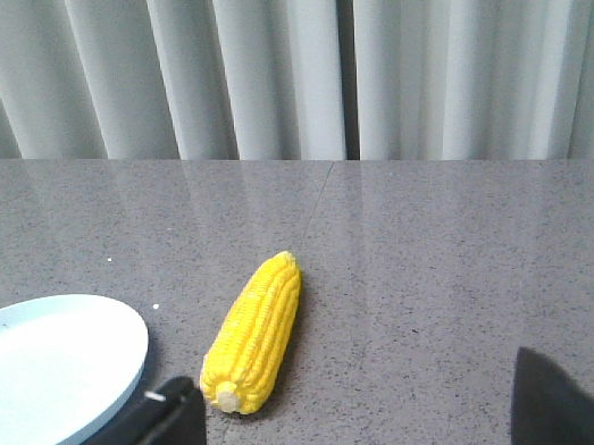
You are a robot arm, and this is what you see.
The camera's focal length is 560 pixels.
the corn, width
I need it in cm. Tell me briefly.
The corn is roughly 5 cm across.
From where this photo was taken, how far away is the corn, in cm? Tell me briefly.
From where the picture was taken, the corn is about 37 cm away.
